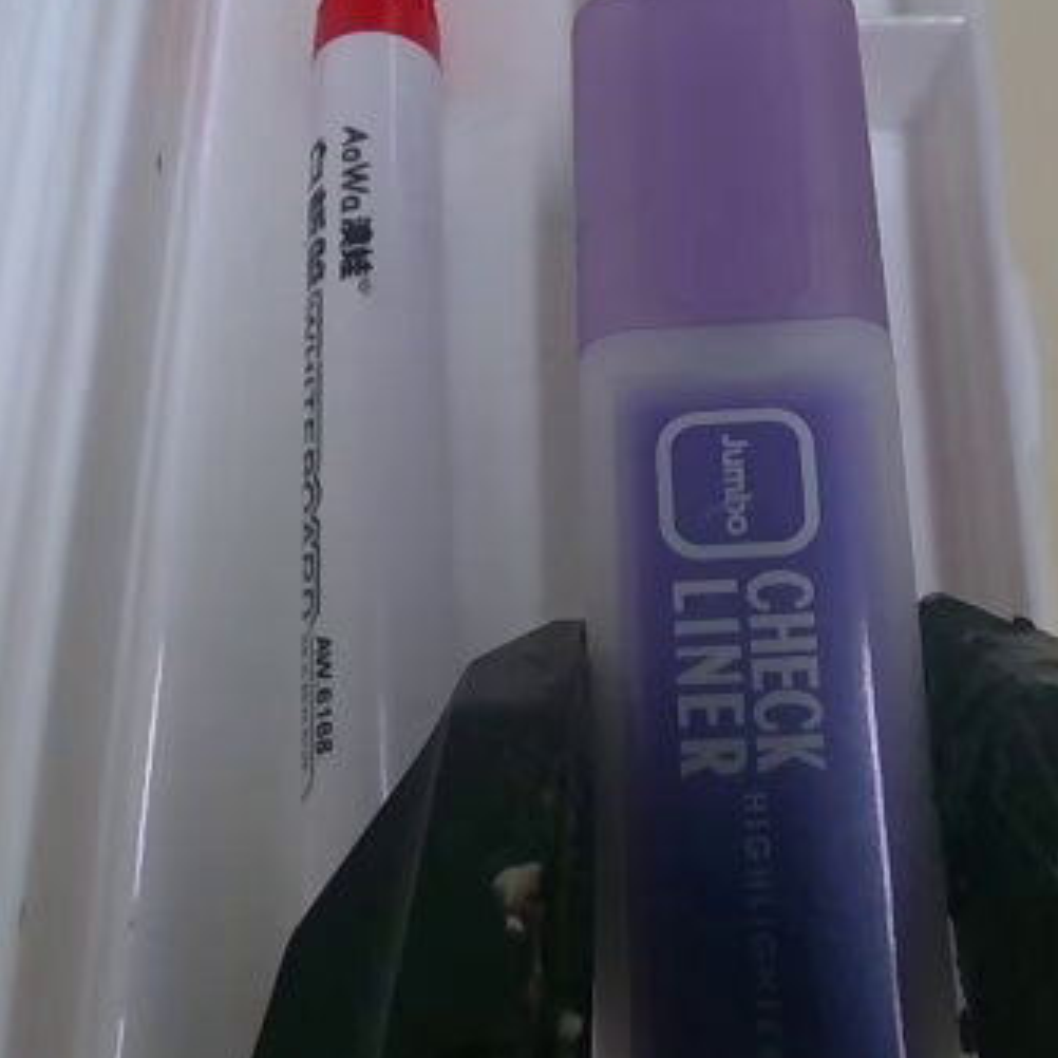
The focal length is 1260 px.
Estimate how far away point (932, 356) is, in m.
0.14
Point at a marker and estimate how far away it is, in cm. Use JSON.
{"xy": [378, 448], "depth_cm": 12.7}
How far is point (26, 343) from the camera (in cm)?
13.9
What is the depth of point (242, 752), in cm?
12.8
